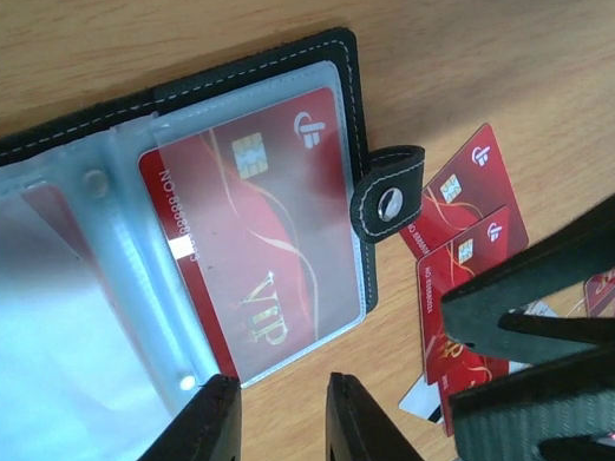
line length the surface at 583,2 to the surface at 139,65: 167mm.
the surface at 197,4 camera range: 104mm.
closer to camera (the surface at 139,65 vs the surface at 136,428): The surface at 139,65.
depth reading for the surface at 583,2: 178mm.
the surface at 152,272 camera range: 117mm.
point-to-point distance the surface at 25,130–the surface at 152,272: 44mm.
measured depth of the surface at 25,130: 94mm.
